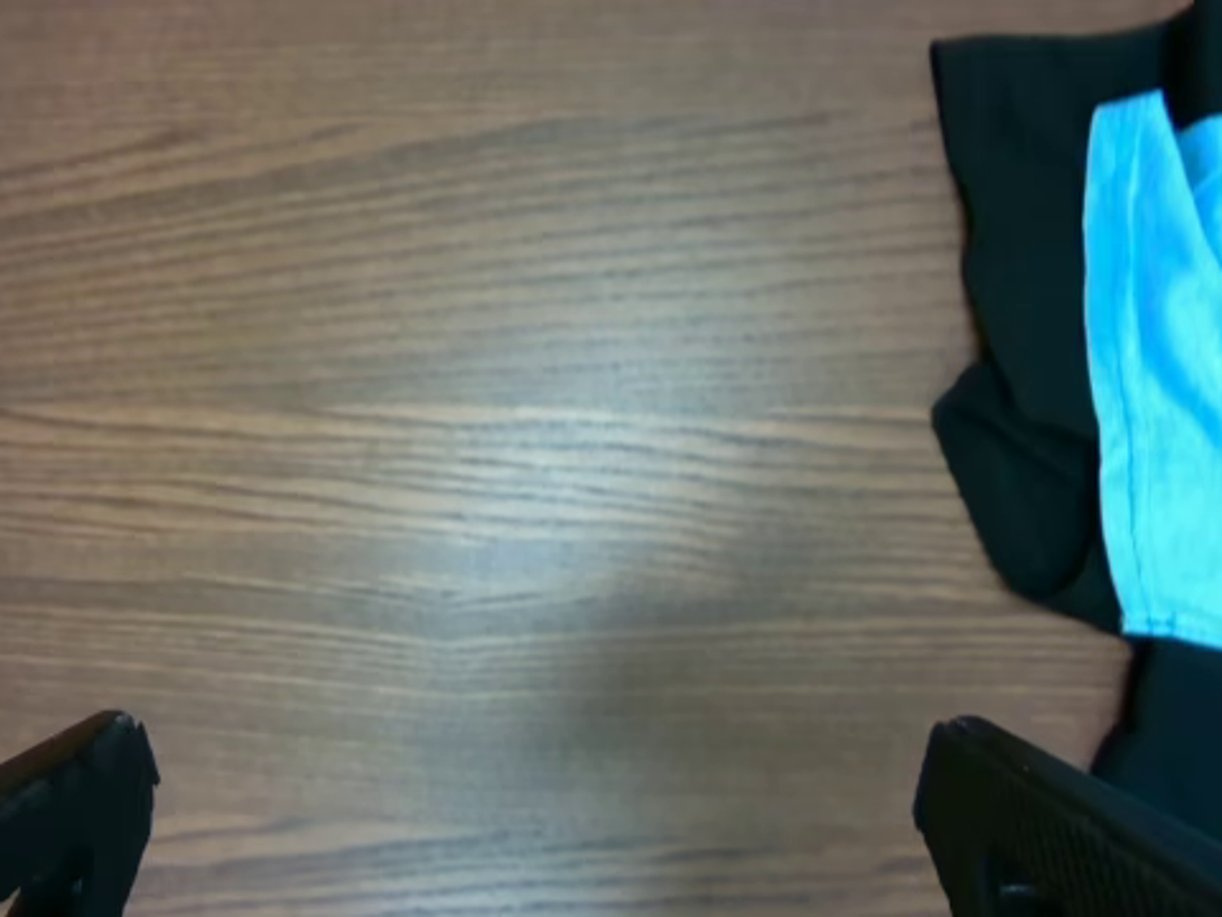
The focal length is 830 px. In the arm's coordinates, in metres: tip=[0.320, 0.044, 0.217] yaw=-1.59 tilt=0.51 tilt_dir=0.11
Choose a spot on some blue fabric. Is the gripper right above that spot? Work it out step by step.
Blue fabric: pixel (1218, 199)
Going straight down, the gripper lands at: (578, 589)
Gap right in the picture ≈ 0.221 m
Gap up in the picture ≈ 0.139 m
Picture right, in the arm's axes = (cos(yaw), sin(yaw)) = (cos(-1.59), sin(-1.59)) = (-0.019, -1.000)
Picture up, in the arm's axes = (-sin(yaw), cos(yaw)) = (1.000, -0.019)
Move = gap right × picture right + gap up × picture up = 0.221 × (-0.019, -1.000) + 0.139 × (1.000, -0.019) = (0.135, -0.224) m
Goal = tip + move = (0.320, 0.044) + (0.135, -0.224) = (0.455, -0.180) m
Length of the move = √(0.135² + (-0.224)²) = 0.262 m
Lined up (within 0.02 m)? 0.262 ≥ 0.02, so no
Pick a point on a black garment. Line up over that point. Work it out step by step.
Black garment: pixel (1027, 87)
Going straight down, the gripper lands at: (578, 589)
Gap right in the picture ≈ 0.169 m
Gap up in the picture ≈ 0.191 m
Picture right, in the arm's axes = (cos(yaw), sin(yaw)) = (cos(-1.59), sin(-1.59)) = (-0.019, -1.000)
Picture up, in the arm's axes = (-sin(yaw), cos(yaw)) = (1.000, -0.019)
Move = gap right × picture right + gap up × picture up = 0.169 × (-0.019, -1.000) + 0.191 × (1.000, -0.019) = (0.188, -0.173) m
Goal = tip + move = (0.320, 0.044) + (0.188, -0.173) = (0.508, -0.129) m
Length of the move = √(0.188² + (-0.173)²) = 0.255 m
Lined up before moving (within 0.02 m)? 0.255 ≥ 0.02, so no
